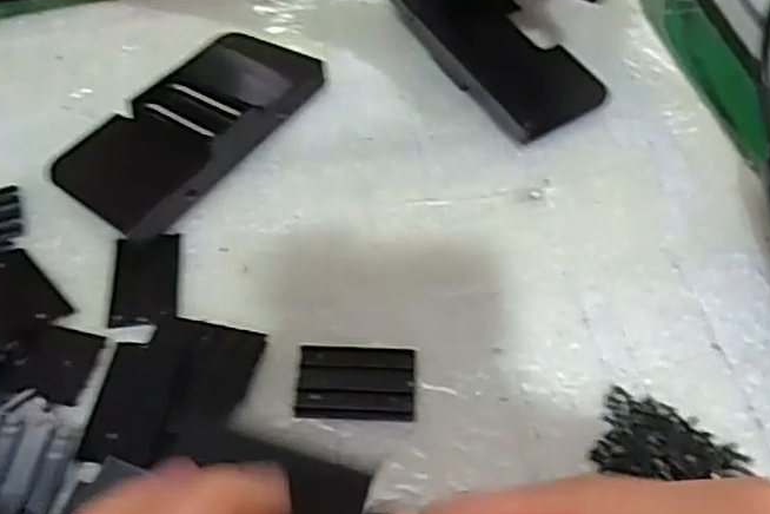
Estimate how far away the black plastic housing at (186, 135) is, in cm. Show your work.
Opposite edges: (90, 211), (286, 47)
Real span: about 14.6 cm
Apparent span = sqrt((286 - 90)^2 + (211 - 47)^2) = 256 px
Focal length: about 790 px
Distance = focal length * real span / apparent span = 790 * 14.6 / 256 = 45.1 cm
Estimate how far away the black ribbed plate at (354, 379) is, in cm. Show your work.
Opposite edges: (297, 381), (415, 386)
Real span: about 5.4 cm
Apparent span = sqrt((415 - 297)^2 + (386 - 381)^2) = 118 px
Distance = focal length * real span / apparent span = 790 * 5.4 / 118 = 36.2 cm
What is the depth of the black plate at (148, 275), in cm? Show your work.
Opposite edges: (154, 236), (154, 324)
Real span: about 4.4 cm
Apparent span = 324 - 236 = 88 px
Distance = focal length * real span / apparent span = 790 * 4.4 / 88 = 39.5 cm
